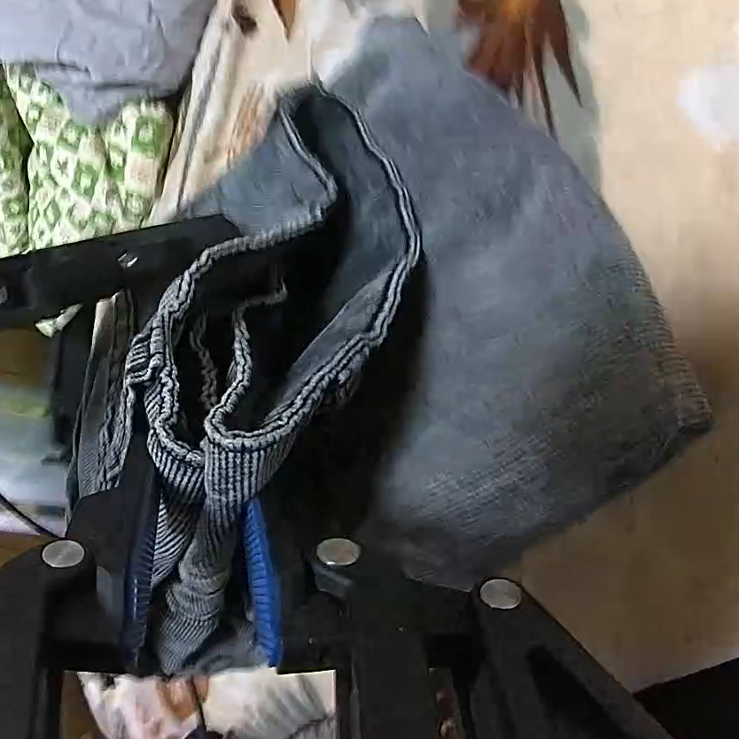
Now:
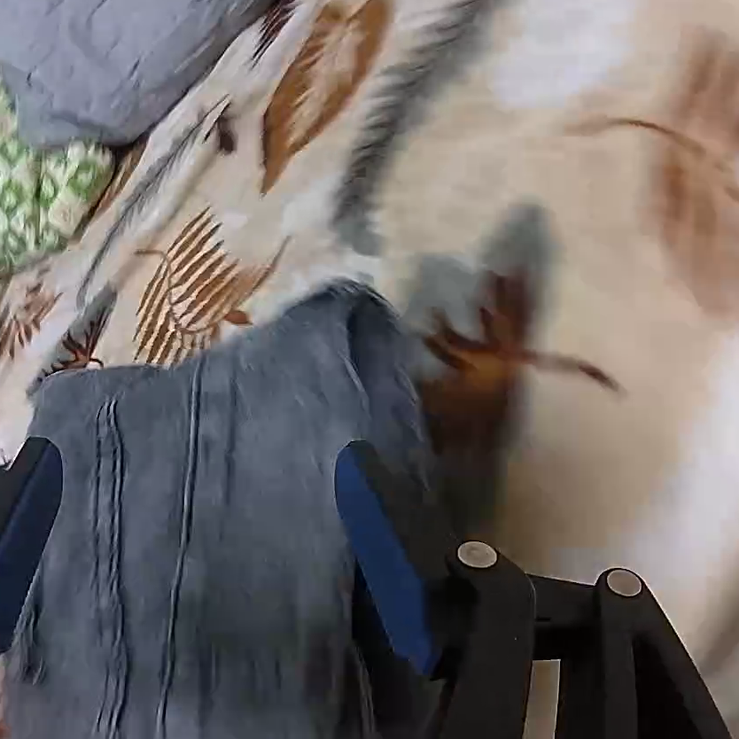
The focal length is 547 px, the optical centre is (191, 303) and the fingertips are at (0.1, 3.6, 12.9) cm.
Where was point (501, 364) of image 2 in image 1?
out of view
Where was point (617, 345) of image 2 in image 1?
out of view
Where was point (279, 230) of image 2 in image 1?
[308, 44]
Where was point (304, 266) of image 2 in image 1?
[330, 44]
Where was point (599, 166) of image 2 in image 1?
out of view
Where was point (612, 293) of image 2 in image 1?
out of view
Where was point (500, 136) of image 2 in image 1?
out of view
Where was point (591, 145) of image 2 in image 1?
out of view
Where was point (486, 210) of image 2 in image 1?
out of view
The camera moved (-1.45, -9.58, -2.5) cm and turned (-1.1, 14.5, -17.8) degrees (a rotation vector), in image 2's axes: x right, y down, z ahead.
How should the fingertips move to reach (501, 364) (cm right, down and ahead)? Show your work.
Match in image 1: out of view, so can't triangulate
Depth ≈ 18.0 cm
Right of the camera ≈ 11.6 cm
Down from the camera ≈ 2.3 cm
From the fingertips = (right, down, depth) − fingertips = (11.6, 2.3, 18.0) − (0.1, 3.6, 12.9) = (11.5, -1.3, 5.1) cm
Between the fingers? no
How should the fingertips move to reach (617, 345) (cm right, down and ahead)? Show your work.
Match in image 1: out of view, so can't triangulate
Depth ≈ 14.4 cm
Right of the camera ≈ 14.5 cm
Down from the camera ≈ 1.4 cm
From the fingertips = (right, down, depth) − fingertips = (14.5, 1.4, 14.4) − (0.1, 3.6, 12.9) = (14.4, -2.2, 1.5) cm
Between the fingers? no
